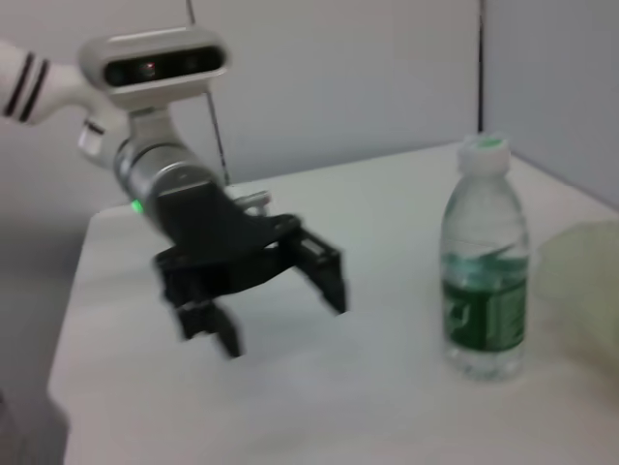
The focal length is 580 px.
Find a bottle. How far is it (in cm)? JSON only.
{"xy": [485, 236], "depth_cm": 38.2}
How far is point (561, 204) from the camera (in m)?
0.680
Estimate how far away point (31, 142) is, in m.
0.753
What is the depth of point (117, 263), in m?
0.671
